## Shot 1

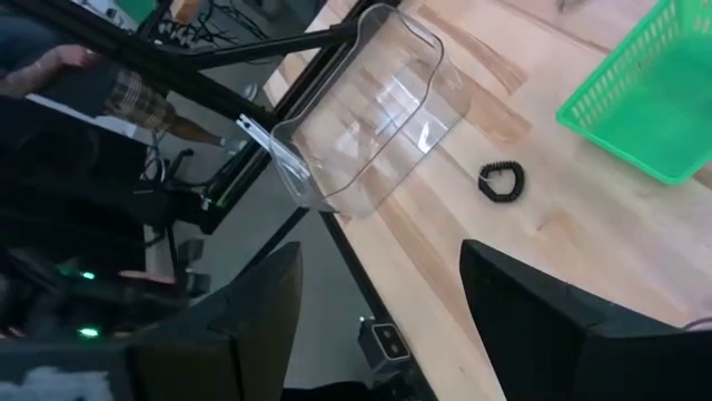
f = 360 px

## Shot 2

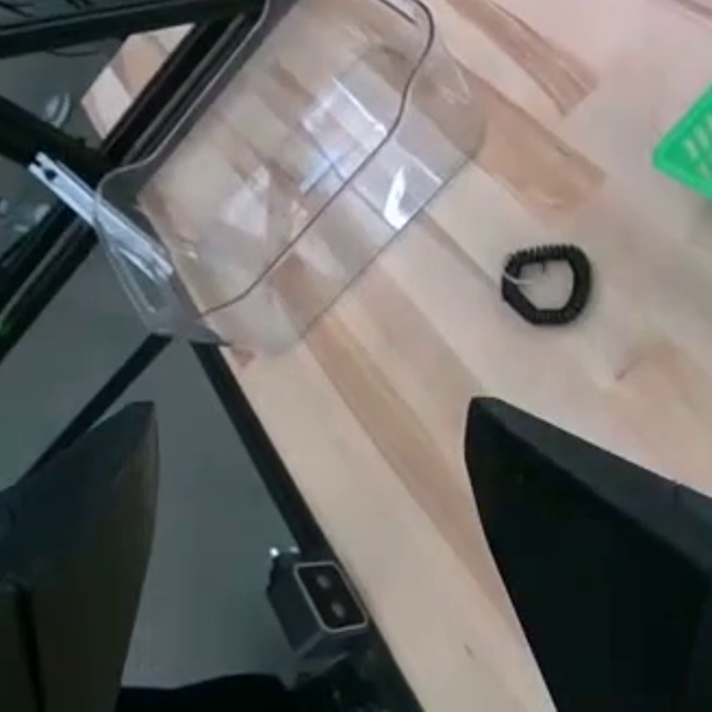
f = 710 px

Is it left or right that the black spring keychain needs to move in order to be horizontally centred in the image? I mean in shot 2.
left
